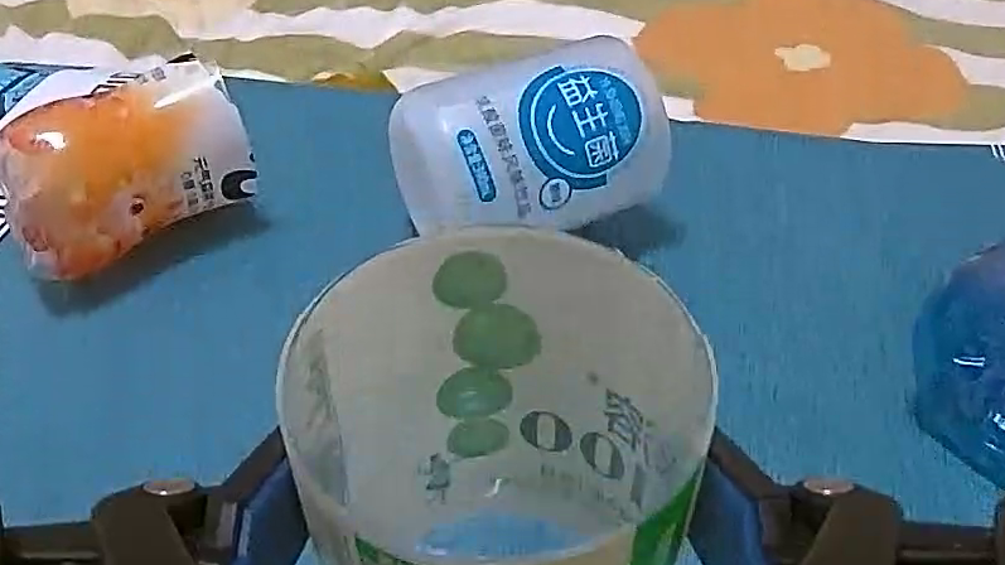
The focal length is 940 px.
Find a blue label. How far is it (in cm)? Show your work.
Pixel: (578, 115)
Opposite edges: (580, 68), (580, 188)
Span in the image = 188 - 68 = 120 px
Physical span ≈ 3.5 cm
Distance from the camera = focal length × physical span / span in the image = 940 × 3.5 / 120 = 27.4 cm
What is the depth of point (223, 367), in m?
0.266
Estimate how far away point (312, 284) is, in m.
0.293
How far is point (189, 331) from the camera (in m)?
0.279
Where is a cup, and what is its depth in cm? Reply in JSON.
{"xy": [493, 400], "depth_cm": 14.3}
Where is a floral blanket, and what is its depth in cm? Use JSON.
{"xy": [795, 1], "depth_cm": 81.8}
